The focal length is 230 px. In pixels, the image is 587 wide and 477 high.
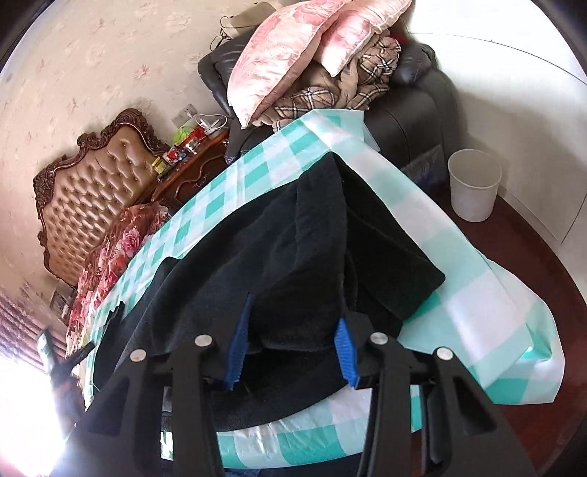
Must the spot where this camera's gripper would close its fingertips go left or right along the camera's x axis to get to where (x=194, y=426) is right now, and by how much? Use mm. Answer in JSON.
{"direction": "left", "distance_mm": 26}

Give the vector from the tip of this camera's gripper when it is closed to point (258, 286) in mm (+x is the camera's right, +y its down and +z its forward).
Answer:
(-37, 10, 104)

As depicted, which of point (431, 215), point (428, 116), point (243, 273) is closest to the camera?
point (431, 215)

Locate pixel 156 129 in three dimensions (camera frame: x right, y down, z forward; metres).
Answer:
(-0.963, -0.794, 1.258)

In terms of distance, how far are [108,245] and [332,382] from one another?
1752 millimetres

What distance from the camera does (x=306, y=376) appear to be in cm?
16.7

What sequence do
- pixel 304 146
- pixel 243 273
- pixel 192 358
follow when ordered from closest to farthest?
pixel 192 358 < pixel 243 273 < pixel 304 146

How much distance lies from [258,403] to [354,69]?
35.48 inches

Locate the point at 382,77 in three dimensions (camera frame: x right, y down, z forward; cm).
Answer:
(33.7, -61.7, 64.6)

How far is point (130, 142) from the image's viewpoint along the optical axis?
1171 mm

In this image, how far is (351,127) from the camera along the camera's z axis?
1.739 feet

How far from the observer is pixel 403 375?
5.8 cm

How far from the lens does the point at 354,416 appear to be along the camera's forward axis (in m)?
0.140

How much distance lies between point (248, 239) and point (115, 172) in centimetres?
166.5

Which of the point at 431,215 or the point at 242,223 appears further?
the point at 242,223

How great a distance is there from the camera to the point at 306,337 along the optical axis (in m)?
0.107

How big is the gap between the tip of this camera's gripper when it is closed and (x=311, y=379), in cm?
8.6

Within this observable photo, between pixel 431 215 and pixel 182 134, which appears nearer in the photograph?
pixel 431 215

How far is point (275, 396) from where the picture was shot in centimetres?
17.1

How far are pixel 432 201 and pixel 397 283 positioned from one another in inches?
4.58

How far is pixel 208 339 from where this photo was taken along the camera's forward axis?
7.5 centimetres

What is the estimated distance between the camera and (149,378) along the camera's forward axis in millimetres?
56

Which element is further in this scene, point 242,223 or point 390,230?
point 242,223

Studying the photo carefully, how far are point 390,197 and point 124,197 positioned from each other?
1866mm

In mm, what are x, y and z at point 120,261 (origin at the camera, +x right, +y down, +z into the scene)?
(-937, 104, 984)

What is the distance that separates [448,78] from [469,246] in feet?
3.139

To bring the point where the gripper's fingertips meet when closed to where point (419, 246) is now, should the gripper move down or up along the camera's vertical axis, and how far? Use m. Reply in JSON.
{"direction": "up", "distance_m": 0.033}
